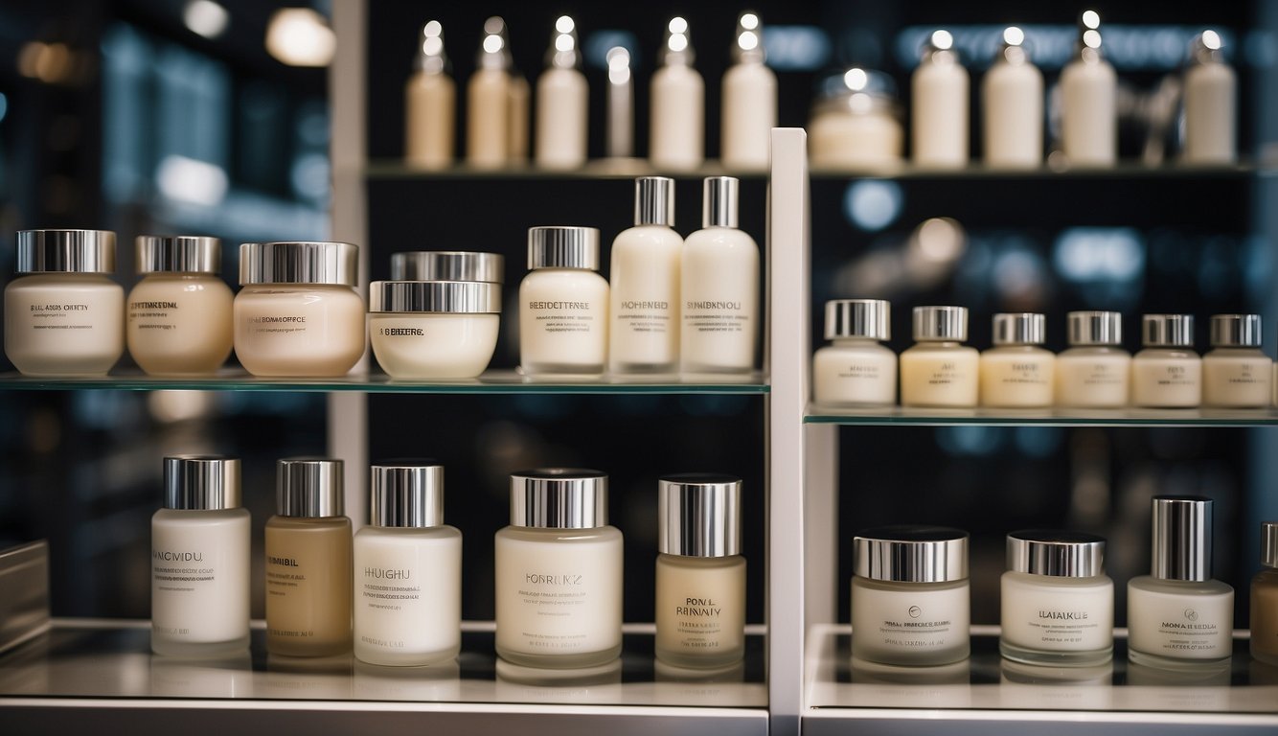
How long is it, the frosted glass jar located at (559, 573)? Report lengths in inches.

4.8 inches

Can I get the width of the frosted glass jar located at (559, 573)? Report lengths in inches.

3.0 inches

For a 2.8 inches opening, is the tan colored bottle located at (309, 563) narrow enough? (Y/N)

Y

